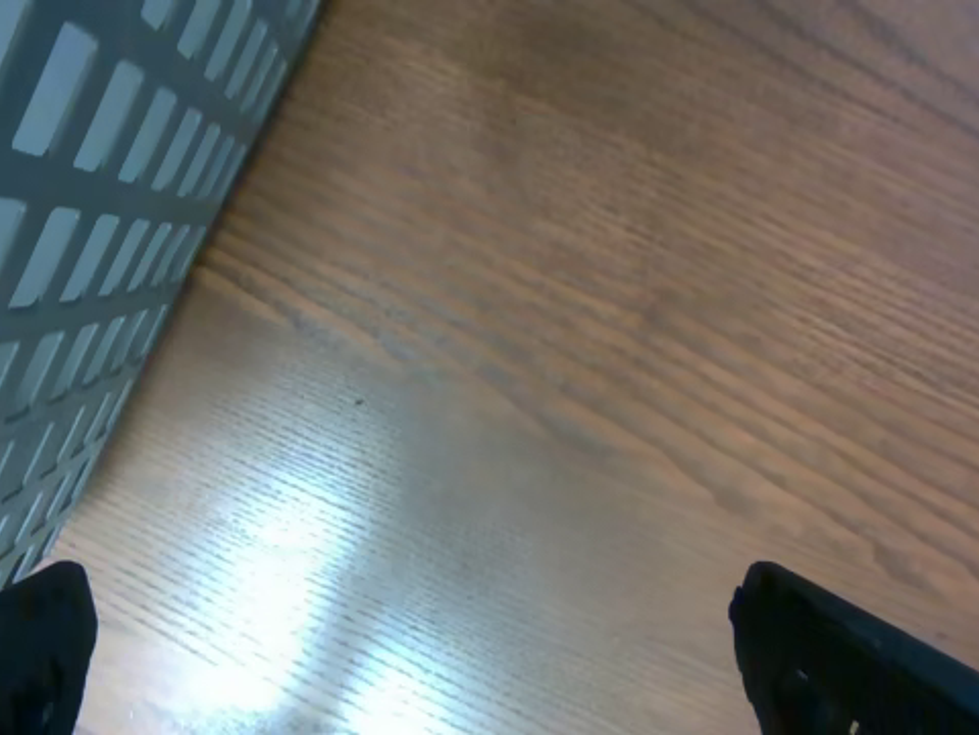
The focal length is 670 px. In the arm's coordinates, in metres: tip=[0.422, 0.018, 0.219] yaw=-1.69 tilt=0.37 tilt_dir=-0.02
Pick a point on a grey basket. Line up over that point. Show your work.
Grey basket: pixel (1, 141)
Going straight down, the gripper lands at: (423, 397)
Gap right in the image ~ -0.077 m
Gap up in the image ~ 0.073 m
Image right, in the arm's axes = (cos(yaw), sin(yaw)) = (cos(-1.69), sin(-1.69)) = (-0.119, -0.993)
Image up, in the arm's axes = (-sin(yaw), cos(yaw)) = (0.993, -0.119)
Move = gap right * image right + gap up * image up = -0.077 * (-0.119, -0.993) + 0.073 * (0.993, -0.119) = (0.082, 0.068) m
New position = tip + move = (0.422, 0.018) + (0.082, 0.068) = (0.504, 0.086) m
Distance to move = sqrt(0.082**2 + 0.068**2) = 0.107 m
Lined up before the move (within 0.02 m)? 0.107 >= 0.02, so no
